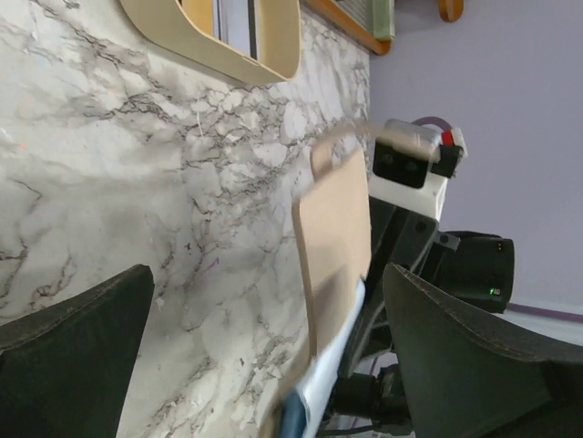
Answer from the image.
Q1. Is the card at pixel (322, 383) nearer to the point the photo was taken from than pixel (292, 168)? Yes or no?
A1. yes

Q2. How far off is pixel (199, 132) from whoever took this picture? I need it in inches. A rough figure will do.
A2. 12 inches

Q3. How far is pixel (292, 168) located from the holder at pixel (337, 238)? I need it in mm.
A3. 304 millimeters

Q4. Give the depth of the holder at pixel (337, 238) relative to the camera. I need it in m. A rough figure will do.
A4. 0.17 meters

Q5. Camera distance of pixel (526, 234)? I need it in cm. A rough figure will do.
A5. 75 centimeters

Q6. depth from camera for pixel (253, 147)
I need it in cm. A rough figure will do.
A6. 38 centimeters

